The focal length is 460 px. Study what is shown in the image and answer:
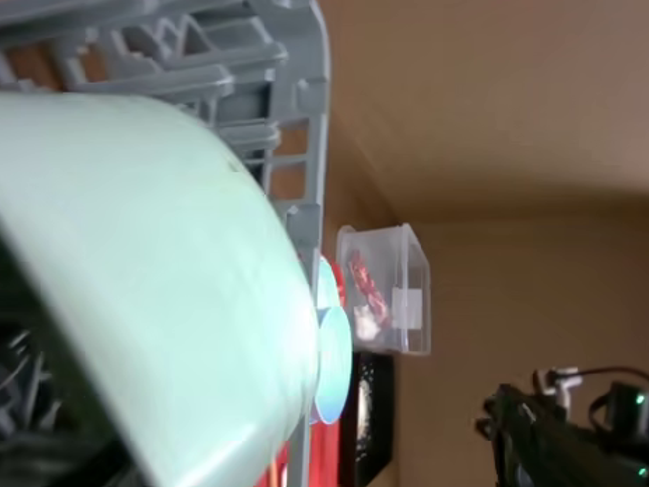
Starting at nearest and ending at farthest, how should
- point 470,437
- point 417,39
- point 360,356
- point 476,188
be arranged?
point 417,39
point 360,356
point 476,188
point 470,437

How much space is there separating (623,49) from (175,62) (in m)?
0.506

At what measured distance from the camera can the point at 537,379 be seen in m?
0.625

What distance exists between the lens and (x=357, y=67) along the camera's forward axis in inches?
22.04

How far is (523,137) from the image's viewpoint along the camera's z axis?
712 millimetres

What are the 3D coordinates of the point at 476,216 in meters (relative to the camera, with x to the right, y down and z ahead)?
(0.376, -0.067, 1.102)

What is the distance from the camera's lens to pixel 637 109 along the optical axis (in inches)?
24.46

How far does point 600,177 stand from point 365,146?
474 mm

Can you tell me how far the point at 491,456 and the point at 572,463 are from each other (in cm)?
111.1

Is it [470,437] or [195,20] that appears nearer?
[195,20]

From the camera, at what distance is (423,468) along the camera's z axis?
1.057 m

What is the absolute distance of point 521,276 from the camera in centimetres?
107.5

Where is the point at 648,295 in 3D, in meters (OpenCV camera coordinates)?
(0.728, 0.118, 0.967)

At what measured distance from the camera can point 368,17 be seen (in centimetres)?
47.7

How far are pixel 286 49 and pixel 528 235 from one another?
3.080 feet

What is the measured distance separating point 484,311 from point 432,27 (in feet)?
2.533

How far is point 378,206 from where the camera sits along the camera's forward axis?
946mm

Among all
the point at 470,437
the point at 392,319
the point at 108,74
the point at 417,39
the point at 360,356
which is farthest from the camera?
the point at 470,437

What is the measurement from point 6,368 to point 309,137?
0.671 ft

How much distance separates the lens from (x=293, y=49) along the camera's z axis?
12.78 inches

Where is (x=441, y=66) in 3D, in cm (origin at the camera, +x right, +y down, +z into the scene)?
(14.4, -21.8, 55.0)

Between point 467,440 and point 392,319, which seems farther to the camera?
point 467,440

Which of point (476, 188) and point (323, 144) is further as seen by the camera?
point (476, 188)
